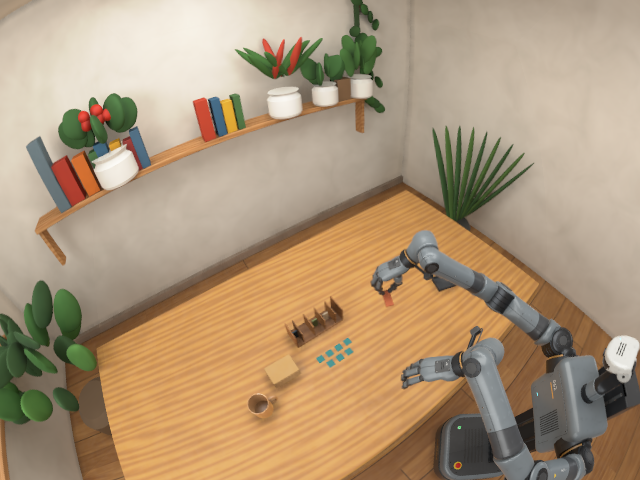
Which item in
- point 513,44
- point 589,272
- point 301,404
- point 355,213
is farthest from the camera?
point 355,213

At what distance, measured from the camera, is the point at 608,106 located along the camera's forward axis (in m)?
1.136

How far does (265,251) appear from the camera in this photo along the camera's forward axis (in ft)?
9.225

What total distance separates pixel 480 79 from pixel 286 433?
286.6 cm

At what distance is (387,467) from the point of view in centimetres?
136.3

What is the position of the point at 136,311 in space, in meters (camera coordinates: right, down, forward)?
(-1.737, 0.677, 2.295)

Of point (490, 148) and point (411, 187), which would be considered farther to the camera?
point (411, 187)

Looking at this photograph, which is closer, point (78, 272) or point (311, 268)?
point (311, 268)

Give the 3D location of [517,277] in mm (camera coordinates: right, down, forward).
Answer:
(1180, 224, 1437)

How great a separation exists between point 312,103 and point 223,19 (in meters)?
0.948

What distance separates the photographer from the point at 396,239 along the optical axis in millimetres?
1745

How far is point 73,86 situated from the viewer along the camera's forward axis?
1137 millimetres

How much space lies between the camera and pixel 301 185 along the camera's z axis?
271.1cm

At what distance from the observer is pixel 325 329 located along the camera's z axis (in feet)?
4.345

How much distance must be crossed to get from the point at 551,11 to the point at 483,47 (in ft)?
2.392

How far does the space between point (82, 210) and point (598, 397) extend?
284.6 centimetres

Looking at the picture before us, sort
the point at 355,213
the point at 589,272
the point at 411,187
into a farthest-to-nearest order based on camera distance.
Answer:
the point at 411,187 > the point at 355,213 > the point at 589,272

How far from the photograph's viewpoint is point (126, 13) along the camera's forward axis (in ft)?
3.542

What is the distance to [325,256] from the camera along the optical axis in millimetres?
1685

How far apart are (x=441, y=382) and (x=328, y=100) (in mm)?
1932

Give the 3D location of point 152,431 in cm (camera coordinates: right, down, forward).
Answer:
(-76.1, 87.0, 95.3)

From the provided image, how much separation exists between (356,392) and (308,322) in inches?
15.12

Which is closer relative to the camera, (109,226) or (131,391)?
(131,391)
